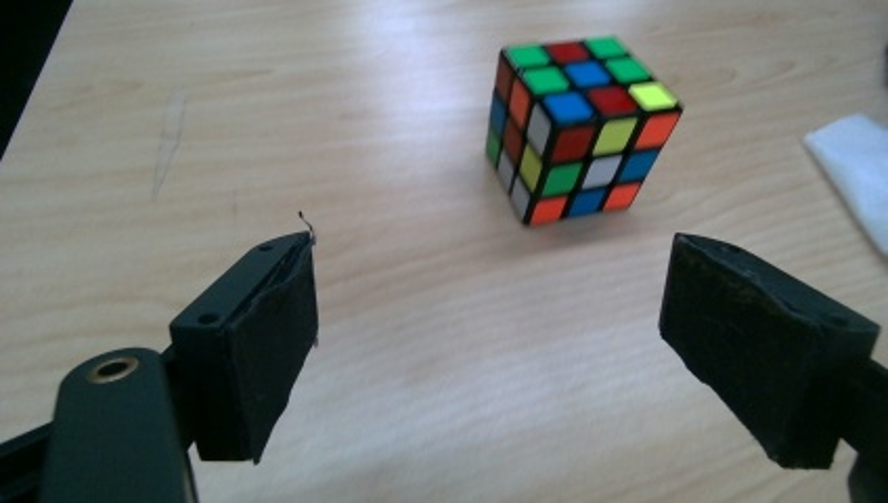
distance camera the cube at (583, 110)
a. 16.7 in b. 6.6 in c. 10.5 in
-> b
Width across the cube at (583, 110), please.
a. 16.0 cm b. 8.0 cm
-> b
